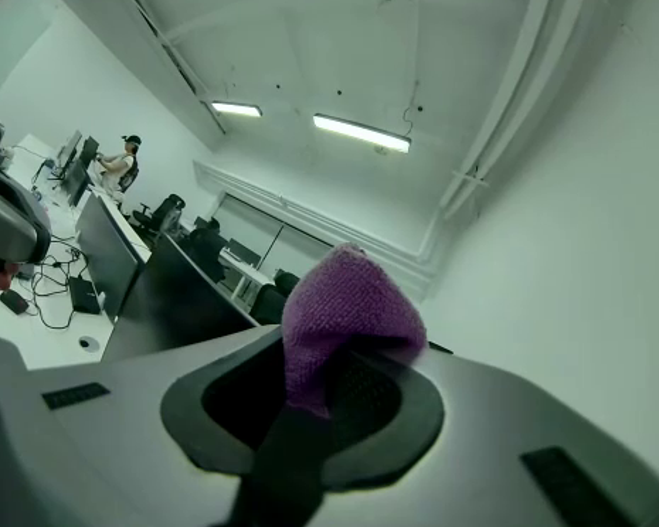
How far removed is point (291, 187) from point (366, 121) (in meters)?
1.842

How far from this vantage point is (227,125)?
4.240m

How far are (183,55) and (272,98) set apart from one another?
85.55 inches

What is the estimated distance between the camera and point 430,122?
6.948 feet

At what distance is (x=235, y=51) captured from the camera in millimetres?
2037

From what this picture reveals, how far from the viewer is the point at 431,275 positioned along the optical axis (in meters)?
3.205

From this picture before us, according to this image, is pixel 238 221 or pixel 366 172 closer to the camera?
pixel 366 172

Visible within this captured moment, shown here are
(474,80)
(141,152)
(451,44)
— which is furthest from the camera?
(141,152)

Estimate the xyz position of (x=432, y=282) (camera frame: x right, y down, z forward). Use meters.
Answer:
(1.564, 0.319, 3.172)

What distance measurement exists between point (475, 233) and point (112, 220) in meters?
3.201

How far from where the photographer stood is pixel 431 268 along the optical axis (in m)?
3.130

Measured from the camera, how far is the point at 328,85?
2224mm

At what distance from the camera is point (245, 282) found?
135.05 inches

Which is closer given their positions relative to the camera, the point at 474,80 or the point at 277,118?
the point at 474,80

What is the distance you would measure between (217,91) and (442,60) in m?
4.150

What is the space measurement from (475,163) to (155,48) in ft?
17.926

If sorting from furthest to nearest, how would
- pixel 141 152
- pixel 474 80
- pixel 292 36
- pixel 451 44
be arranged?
pixel 141 152
pixel 292 36
pixel 474 80
pixel 451 44

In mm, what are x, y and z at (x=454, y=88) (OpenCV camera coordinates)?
(1320, -1679, 1580)

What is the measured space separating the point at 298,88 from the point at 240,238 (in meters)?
3.044

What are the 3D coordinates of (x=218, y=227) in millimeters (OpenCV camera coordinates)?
(-1655, -507, 2928)

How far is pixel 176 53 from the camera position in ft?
6.577

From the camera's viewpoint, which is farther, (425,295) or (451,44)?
(425,295)

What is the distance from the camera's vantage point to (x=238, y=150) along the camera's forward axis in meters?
4.220
